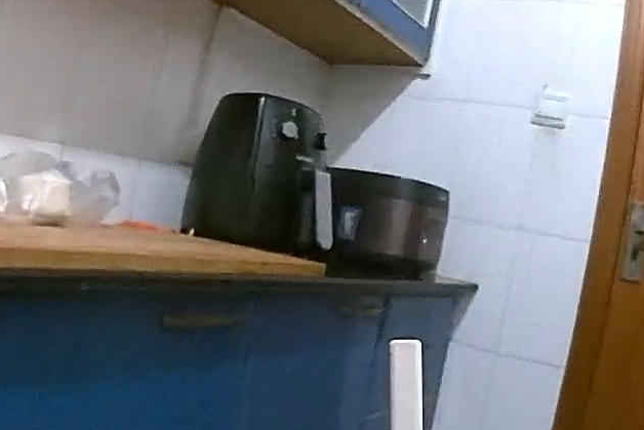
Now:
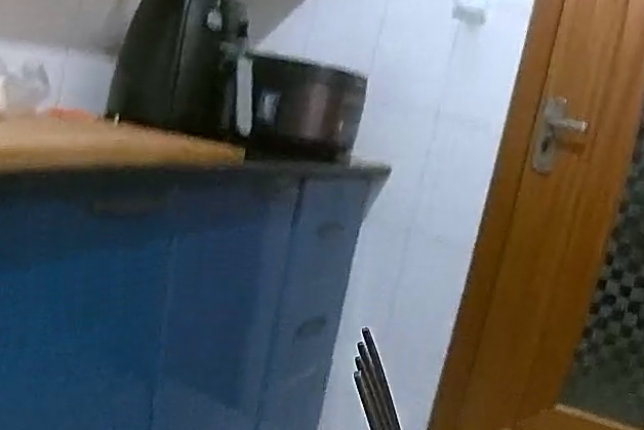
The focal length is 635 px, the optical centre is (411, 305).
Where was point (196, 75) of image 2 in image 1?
[273, 187]
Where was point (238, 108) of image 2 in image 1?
[317, 223]
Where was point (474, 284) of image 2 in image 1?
[566, 403]
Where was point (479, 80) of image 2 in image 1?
[562, 189]
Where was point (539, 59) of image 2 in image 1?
[622, 162]
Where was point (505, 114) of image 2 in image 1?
[590, 223]
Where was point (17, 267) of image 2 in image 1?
[77, 375]
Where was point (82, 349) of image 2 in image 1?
out of view
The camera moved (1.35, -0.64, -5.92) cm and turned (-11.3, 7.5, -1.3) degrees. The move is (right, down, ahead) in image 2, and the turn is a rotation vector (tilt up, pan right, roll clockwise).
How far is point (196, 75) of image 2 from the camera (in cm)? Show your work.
Match in image 1: (273, 187)
Lens distortion: too large to triangulate
Estimated depth ≈ 104.7 cm
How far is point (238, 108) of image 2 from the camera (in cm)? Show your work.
Match in image 1: (317, 223)
Lens distortion: too large to triangulate
Estimated depth ≈ 108.3 cm
